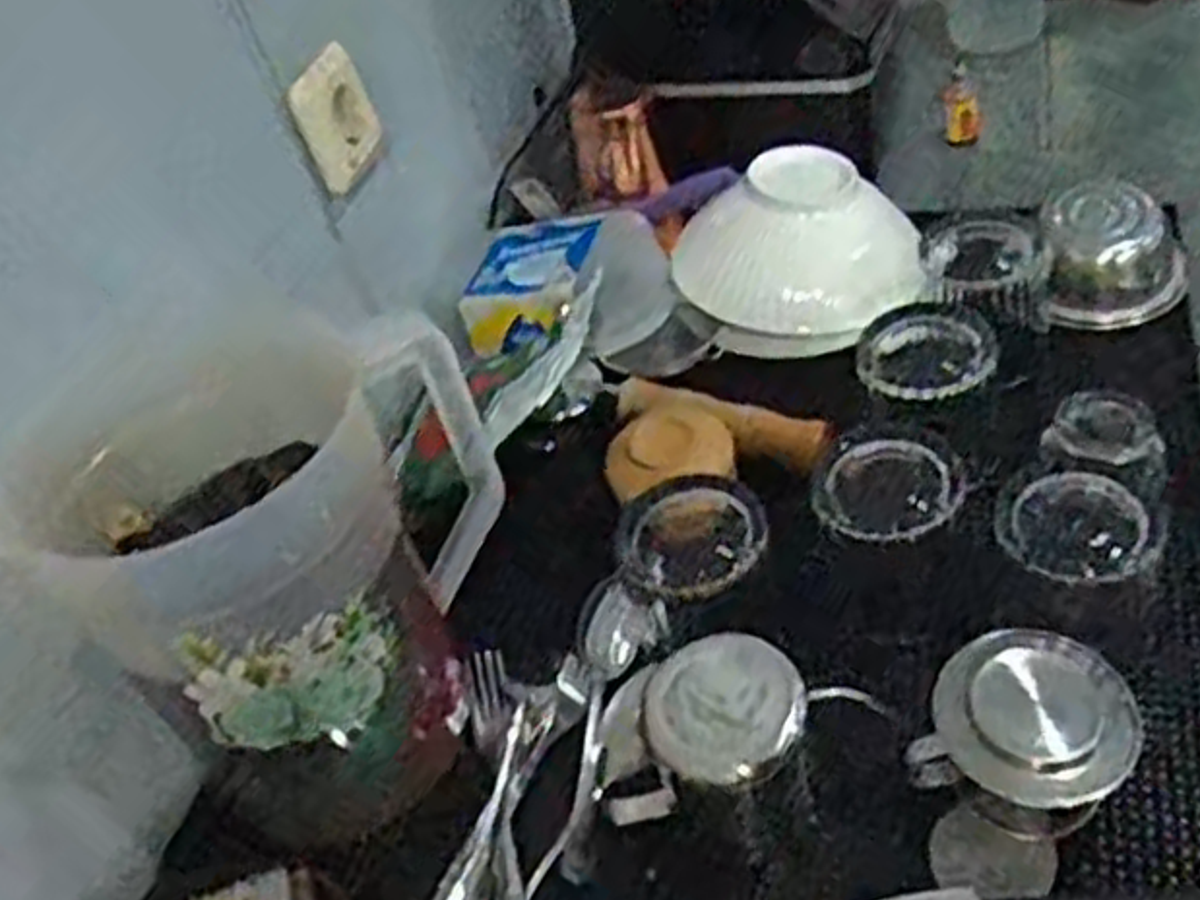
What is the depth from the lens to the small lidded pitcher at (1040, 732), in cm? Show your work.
Edge pixels: (934, 681), (1133, 774)
True size across the view ~ 10.3 cm
Apparent size = sqrt((1133 - 934)**2 + (774 - 681)**2) = 220 px
Focal length ~ 1210 px
Depth = focal length * true size / apparent size = 1210 * 10.3 / 220 = 56.6 cm
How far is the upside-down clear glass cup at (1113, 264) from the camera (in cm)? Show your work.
Edge pixels: (1113, 178), (1113, 331)
True size across the view ~ 10.7 cm
Apparent size = 331 - 178 = 153 px
Depth = focal length * true size / apparent size = 1210 * 10.7 / 153 = 84.6 cm
